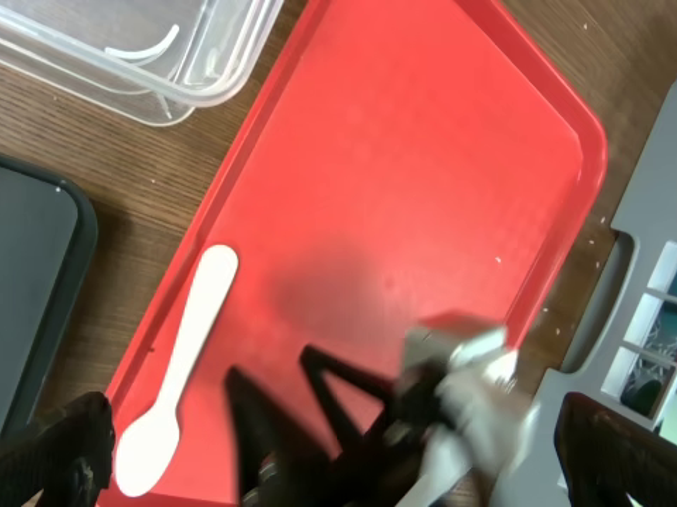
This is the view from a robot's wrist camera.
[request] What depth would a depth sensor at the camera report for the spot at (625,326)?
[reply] 409 millimeters
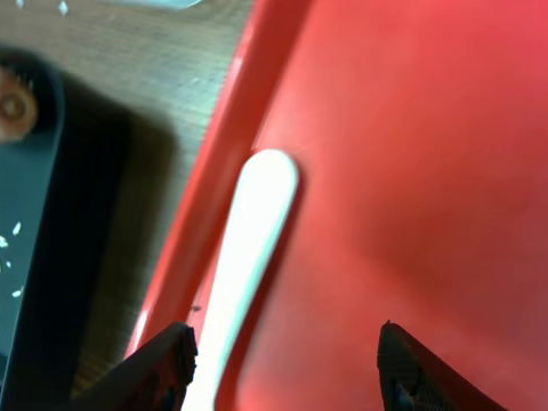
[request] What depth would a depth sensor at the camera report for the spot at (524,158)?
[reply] 117 millimeters
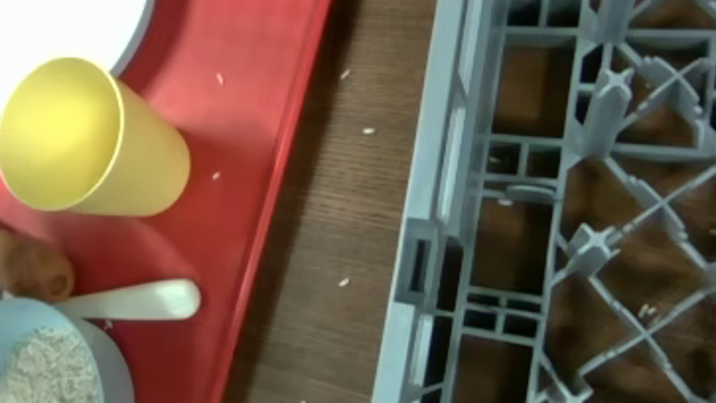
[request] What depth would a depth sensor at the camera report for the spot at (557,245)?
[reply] 296 millimeters
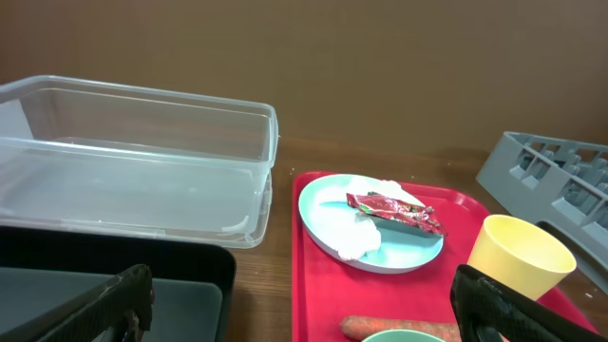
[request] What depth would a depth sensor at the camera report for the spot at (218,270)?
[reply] 281 millimeters
